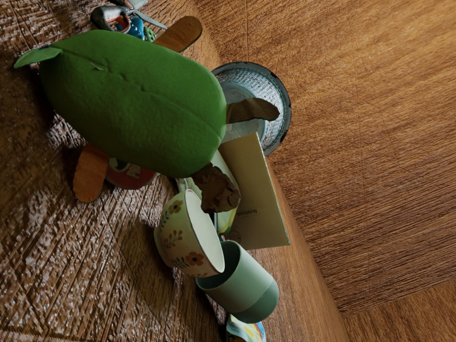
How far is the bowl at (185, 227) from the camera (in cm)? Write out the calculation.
Opposite edges: (179, 192), (215, 275)
Actual size: about 11.4 cm
Size in pixels = sqrt((215 - 179)^2 + (275 - 192)^2) = 90 px
Focal length: about 520 px
Depth = focal length * actual size / size in pixels = 520 * 11.4 / 90 = 65.9 cm
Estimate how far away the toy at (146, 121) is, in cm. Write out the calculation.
Opposite edges: (14, 65), (278, 113)
Actual size: about 26.5 cm
Size in pixels = sqrt((278 - 14)^2 + (113 - 65)^2) = 268 px
Depth = focal length * actual size / size in pixels = 520 * 26.5 / 268 = 51.4 cm
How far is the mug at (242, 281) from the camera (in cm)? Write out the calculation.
Opposite edges: (220, 242), (279, 294)
Actual size: about 11.4 cm
Size in pixels = sqrt((279 - 220)^2 + (294 - 242)^2) = 79 px
Depth = focal length * actual size / size in pixels = 520 * 11.4 / 79 = 75.0 cm
